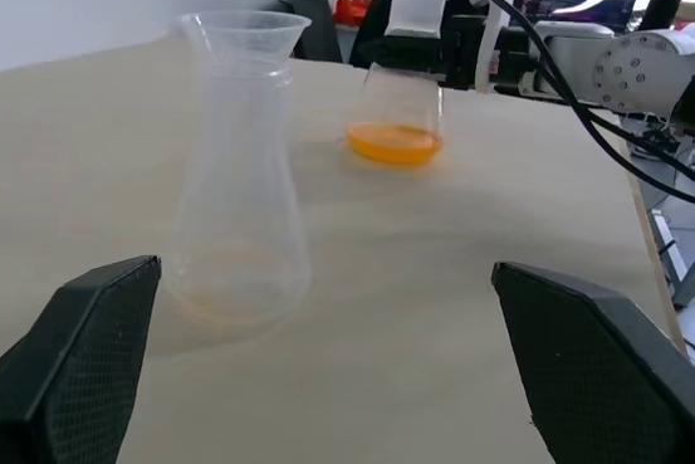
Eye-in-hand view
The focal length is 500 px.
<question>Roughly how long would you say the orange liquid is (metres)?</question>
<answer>0.081 meters.</answer>
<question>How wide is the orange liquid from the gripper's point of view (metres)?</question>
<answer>0.033 meters.</answer>
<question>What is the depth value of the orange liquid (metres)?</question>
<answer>0.426 meters.</answer>
